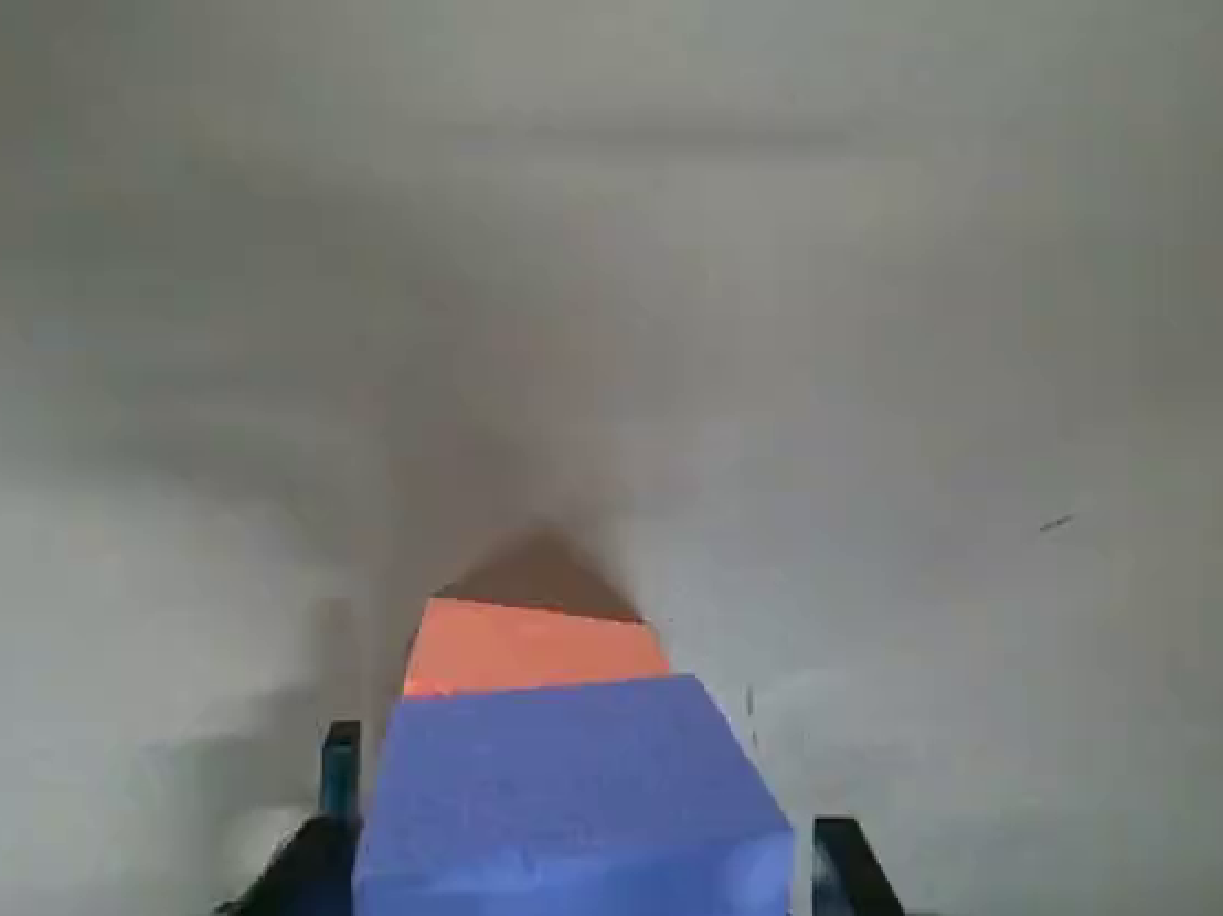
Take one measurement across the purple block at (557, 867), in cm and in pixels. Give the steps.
True size ≈ 5.7 cm
Edges: (356, 867), (789, 867)
Size in the image = 789 - 356 = 433 px
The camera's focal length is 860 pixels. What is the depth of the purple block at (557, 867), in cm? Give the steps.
Depth = focal length · true size / size in the image = 860 · 5.7 / 433 = 11.3 cm
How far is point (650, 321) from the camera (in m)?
0.22
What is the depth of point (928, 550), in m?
0.24
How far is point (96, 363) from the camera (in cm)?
19.9
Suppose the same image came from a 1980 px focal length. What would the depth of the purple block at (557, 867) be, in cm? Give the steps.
Depth = focal length · true size / size in the image = 1980 · 5.7 / 433 = 26.1 cm
